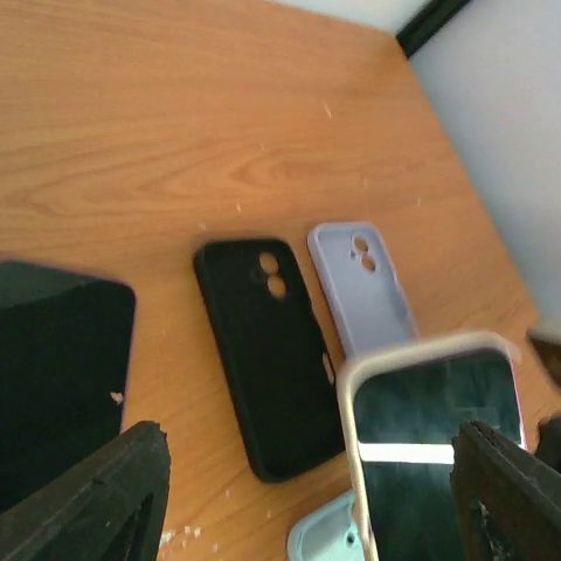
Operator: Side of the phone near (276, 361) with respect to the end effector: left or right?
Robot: left
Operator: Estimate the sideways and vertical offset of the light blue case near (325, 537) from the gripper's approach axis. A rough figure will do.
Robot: 1cm right; 18cm down
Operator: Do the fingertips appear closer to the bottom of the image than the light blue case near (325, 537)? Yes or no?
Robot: no
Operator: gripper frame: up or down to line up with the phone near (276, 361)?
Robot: down
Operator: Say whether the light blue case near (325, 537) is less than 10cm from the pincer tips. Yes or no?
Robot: no
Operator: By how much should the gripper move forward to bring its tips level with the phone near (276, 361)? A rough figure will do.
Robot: roughly 17cm
